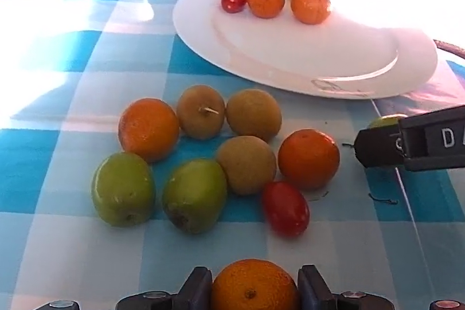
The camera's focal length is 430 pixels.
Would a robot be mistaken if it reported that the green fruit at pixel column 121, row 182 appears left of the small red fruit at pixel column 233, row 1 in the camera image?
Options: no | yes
no
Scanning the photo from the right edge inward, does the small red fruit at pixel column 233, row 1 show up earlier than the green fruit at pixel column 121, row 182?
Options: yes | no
yes
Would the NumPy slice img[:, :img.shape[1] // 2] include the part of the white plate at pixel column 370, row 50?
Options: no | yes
no
